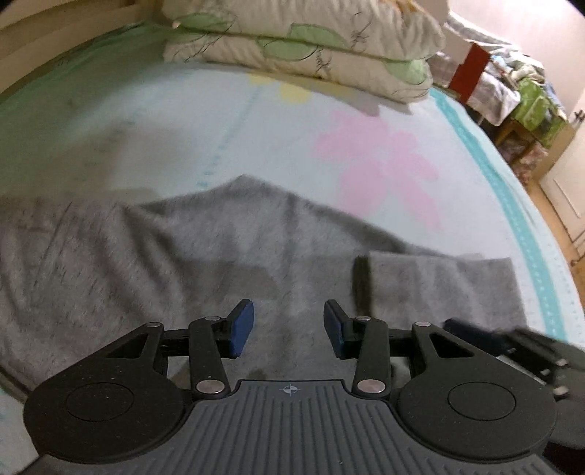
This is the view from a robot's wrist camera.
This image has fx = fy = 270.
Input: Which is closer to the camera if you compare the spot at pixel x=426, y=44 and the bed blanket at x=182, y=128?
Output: The bed blanket at x=182, y=128
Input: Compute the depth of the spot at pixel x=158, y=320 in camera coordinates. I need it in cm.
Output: 18 cm
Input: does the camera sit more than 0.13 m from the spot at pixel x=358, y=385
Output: Nope
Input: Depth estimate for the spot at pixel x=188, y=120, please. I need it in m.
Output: 0.35 m
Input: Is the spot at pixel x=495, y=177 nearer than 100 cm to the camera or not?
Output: Yep
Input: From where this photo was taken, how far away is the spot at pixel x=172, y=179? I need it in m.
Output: 0.27 m
